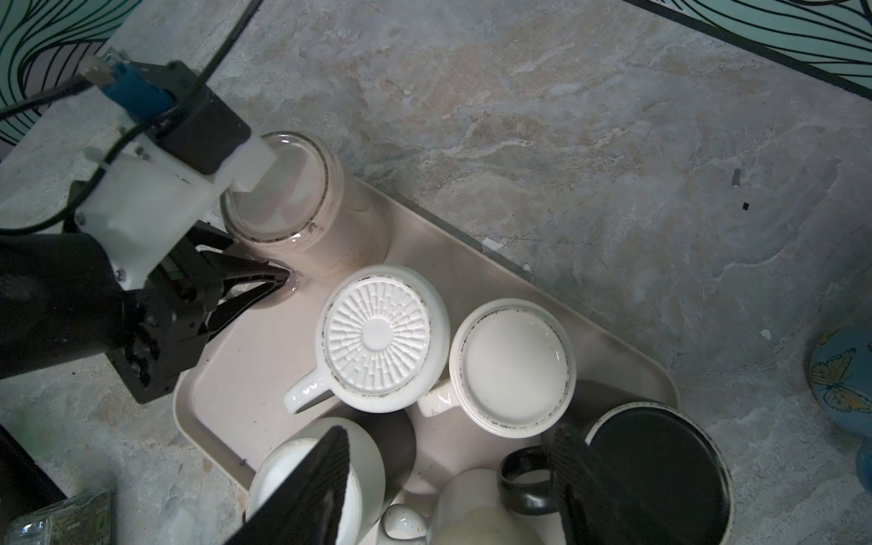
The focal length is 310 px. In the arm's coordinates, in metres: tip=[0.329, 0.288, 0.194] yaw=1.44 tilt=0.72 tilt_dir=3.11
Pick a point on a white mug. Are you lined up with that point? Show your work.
White mug: at (512, 366)
Going straight down, the gripper lands at: (458, 395)
Gap right in the picture ≈ 0.034 m
Gap up in the picture ≈ 0.017 m
Picture right, in the arm's axes = (cos(yaw), sin(yaw)) = (cos(1.44), sin(1.44)) = (0.130, 0.991)
Picture up, in the arm's axes = (-sin(yaw), cos(yaw)) = (-0.991, 0.130)
Move = gap right × picture right + gap up × picture up = 0.034 × (0.130, 0.991) + 0.017 × (-0.991, 0.130) = (-0.012, 0.036) m
Goal = tip + move = (0.329, 0.288) + (-0.012, 0.036) = (0.317, 0.324) m
Length of the move = √((-0.012)² + 0.036²) = 0.038 m
Lined up (within 0.02 m)? 0.038 ≥ 0.02, so no
